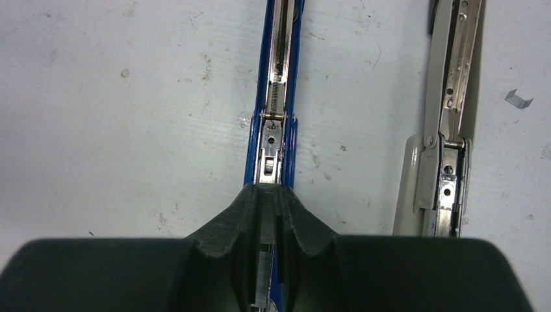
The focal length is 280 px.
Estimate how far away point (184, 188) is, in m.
0.197
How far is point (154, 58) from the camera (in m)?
0.205
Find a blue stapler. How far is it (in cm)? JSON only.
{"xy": [290, 78], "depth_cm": 17.6}
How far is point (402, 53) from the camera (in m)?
0.198
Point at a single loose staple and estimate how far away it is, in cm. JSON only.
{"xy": [518, 99], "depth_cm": 19.2}
